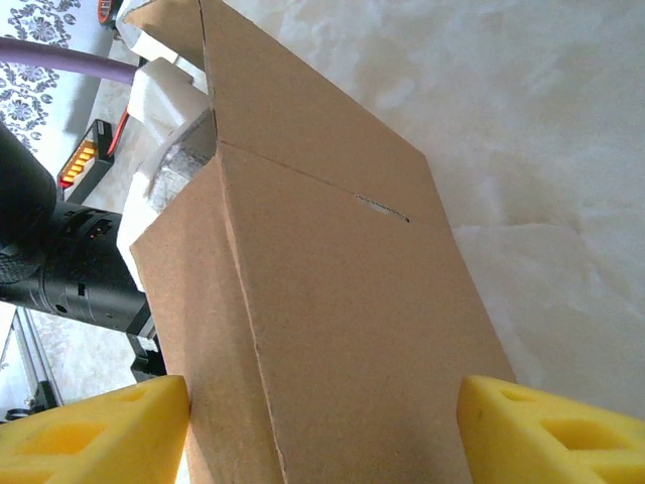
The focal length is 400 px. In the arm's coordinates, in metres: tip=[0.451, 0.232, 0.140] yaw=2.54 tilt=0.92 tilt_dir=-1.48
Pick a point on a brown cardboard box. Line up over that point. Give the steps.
Brown cardboard box: at (324, 325)
Where the gripper would land: (325, 396)
Offset right in the image ~ 0.002 m
Offset up in the image ~ 0.017 m
Image right, in the arm's axes = (cos(yaw), sin(yaw)) = (cos(2.54), sin(2.54)) = (-0.824, 0.566)
Image up, in the arm's axes = (-sin(yaw), cos(yaw)) = (-0.566, -0.824)
Move = offset right * image right + offset up * image up = 0.002 * (-0.824, 0.566) + 0.017 * (-0.566, -0.824) = (-0.011, -0.013) m
New position = tip + move = (0.451, 0.232) + (-0.011, -0.013) = (0.440, 0.219) m
Length of the move = sqrt((-0.011)**2 + (-0.013)**2) = 0.017 m
Lined up before the move (within 0.02 m)? 0.017 < 0.02, so yes
